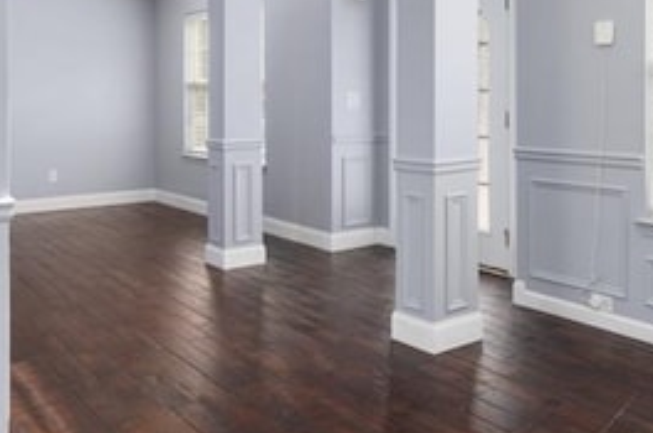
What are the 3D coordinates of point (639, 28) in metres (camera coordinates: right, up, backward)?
(1.59, 0.95, -3.75)

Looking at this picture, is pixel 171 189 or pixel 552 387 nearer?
pixel 552 387

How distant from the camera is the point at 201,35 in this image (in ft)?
28.5

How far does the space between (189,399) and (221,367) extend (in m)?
0.39

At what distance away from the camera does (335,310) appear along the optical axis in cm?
475

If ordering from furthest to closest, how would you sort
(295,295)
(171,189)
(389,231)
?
1. (171,189)
2. (389,231)
3. (295,295)

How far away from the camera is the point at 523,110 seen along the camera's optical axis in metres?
4.51

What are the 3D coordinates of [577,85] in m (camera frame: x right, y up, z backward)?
(1.38, 0.72, -4.14)

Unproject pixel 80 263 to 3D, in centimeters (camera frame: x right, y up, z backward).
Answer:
(-180, -32, -628)

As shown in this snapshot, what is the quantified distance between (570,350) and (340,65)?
10.9ft

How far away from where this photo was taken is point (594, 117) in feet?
13.3

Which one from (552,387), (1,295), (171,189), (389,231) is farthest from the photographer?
(171,189)

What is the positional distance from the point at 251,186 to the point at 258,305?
4.27ft

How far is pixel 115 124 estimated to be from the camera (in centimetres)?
939

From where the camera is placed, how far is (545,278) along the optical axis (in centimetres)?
449

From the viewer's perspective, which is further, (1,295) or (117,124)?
(117,124)

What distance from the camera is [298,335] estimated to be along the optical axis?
430 centimetres

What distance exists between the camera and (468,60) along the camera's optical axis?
384 centimetres

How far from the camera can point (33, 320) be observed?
4773 millimetres

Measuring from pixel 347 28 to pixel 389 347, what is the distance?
10.4 feet

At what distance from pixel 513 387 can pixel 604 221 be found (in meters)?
1.17

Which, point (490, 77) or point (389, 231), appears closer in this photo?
point (490, 77)

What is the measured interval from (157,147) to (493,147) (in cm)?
524
